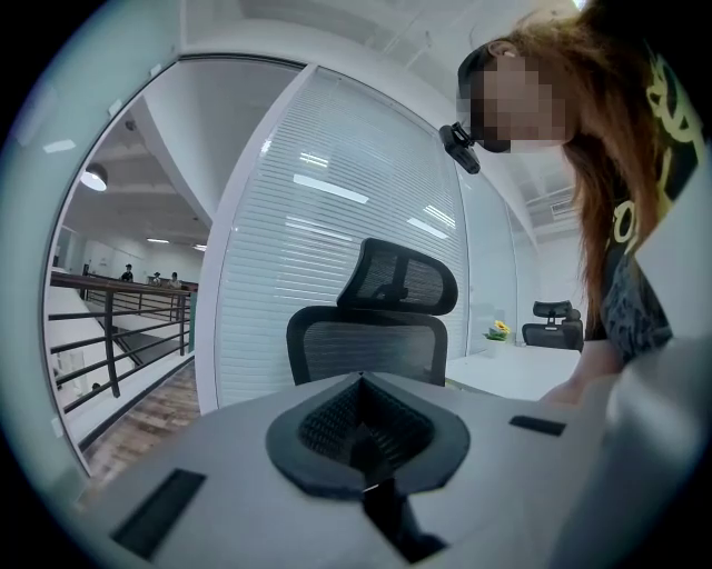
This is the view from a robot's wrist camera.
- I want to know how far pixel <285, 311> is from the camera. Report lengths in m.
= 0.420
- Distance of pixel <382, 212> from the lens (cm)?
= 60.2
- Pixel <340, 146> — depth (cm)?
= 55.1
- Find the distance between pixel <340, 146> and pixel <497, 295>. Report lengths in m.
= 1.345
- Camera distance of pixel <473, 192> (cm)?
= 100.6
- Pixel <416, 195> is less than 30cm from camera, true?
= nope
